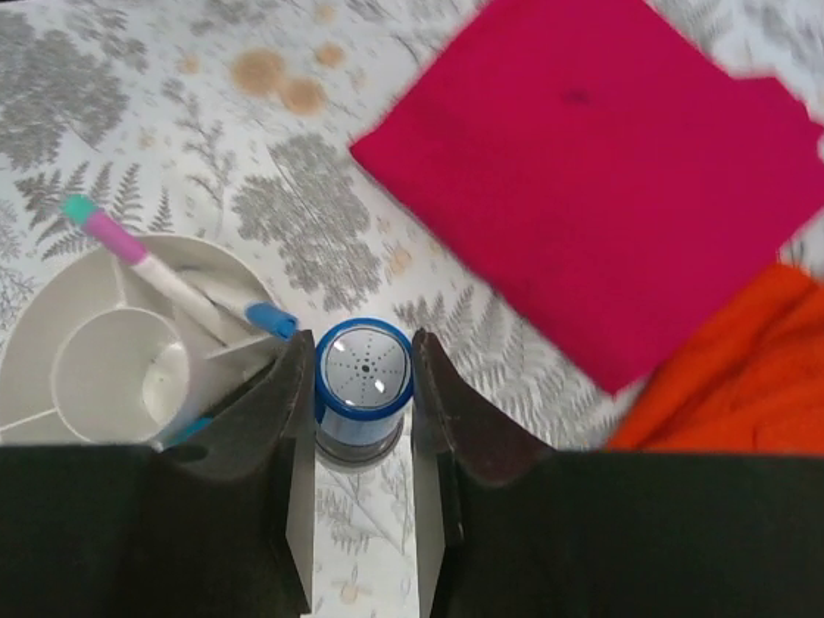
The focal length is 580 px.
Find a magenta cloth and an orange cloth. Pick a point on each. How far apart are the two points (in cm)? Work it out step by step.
Magenta cloth: at (618, 183), depth ≈ 37.2 cm
Orange cloth: at (755, 383), depth ≈ 33.1 cm
Difference in the image plane ≈ 13.7 cm
Depth difference = 37.2 - 33.1 = 4.1 cm
Total distance = √(difference in the image plane² + depth difference²) = √(13.7² + 4.1²) = 14.3 cm
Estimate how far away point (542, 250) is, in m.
0.36
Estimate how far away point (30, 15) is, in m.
0.45
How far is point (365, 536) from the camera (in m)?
0.34
